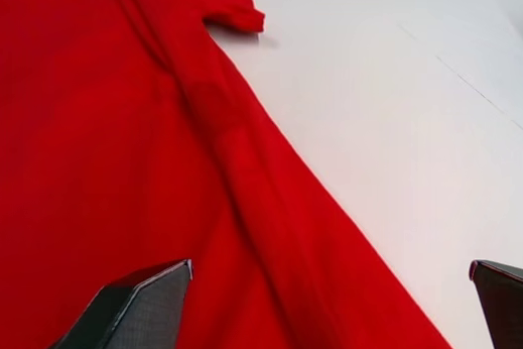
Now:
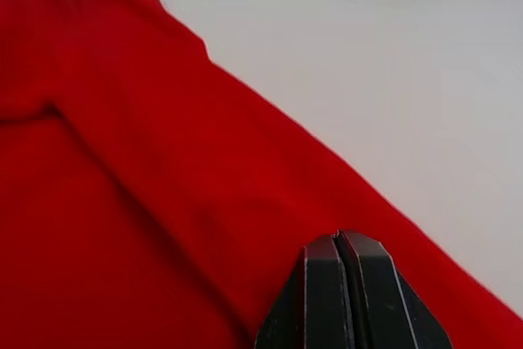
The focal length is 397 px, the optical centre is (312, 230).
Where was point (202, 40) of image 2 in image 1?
out of view
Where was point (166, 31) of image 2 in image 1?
out of view
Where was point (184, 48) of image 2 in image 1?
out of view
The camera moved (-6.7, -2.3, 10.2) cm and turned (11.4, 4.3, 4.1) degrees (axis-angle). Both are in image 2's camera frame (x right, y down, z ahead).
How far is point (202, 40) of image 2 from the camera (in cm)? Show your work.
Same point in image 1: out of view, so can't triangulate
Depth by eye ~ 21.8 cm
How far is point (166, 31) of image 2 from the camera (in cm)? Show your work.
Same point in image 1: out of view, so can't triangulate
Depth by eye ~ 20.8 cm
